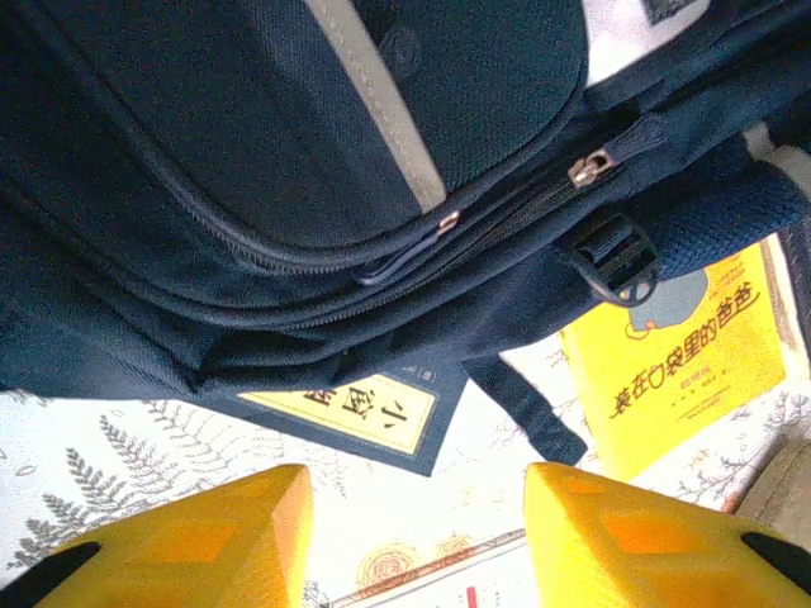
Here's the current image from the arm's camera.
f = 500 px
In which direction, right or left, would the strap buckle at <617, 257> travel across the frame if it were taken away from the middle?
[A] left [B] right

B

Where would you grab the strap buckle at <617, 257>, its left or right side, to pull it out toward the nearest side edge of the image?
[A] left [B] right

B

